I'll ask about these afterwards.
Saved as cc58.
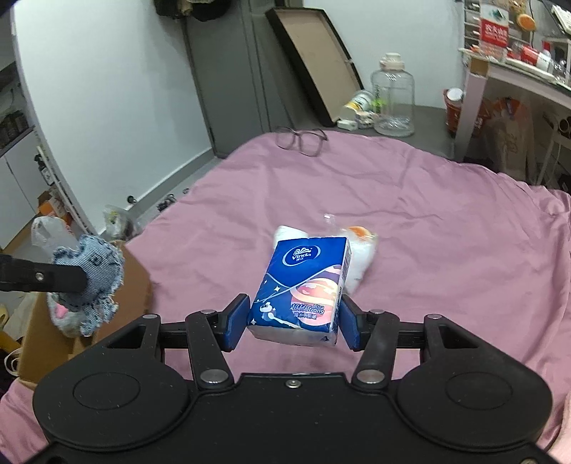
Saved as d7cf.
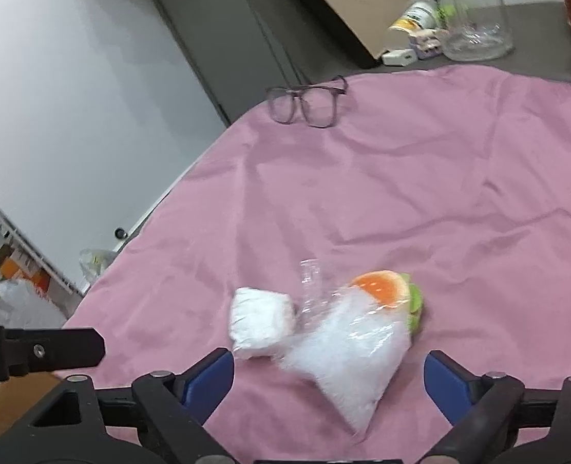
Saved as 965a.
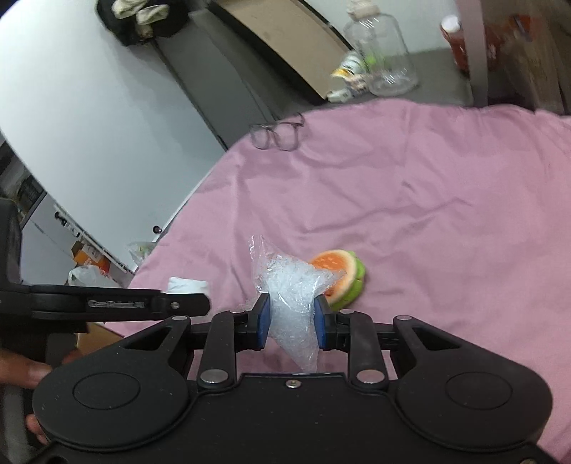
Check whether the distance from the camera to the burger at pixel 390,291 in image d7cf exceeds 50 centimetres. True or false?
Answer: false
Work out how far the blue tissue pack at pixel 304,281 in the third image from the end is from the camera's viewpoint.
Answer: 13.9 centimetres
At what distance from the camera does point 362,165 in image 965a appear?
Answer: 31.9 centimetres
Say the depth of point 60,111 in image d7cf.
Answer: 113.6 centimetres
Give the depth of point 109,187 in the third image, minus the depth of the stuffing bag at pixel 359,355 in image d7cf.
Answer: 91.0 centimetres
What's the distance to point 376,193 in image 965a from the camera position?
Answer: 28.4 centimetres
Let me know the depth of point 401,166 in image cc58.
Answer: 46.5 centimetres
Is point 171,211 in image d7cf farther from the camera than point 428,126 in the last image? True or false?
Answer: true
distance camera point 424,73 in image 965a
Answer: 49.9 centimetres
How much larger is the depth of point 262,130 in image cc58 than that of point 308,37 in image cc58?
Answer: 66.0 centimetres
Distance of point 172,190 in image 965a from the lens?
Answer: 138.1 centimetres
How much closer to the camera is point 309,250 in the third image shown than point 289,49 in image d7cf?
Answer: 32.0 centimetres
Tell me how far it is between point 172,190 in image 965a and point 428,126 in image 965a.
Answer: 138.7 centimetres
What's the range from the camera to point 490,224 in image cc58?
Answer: 32.6 centimetres
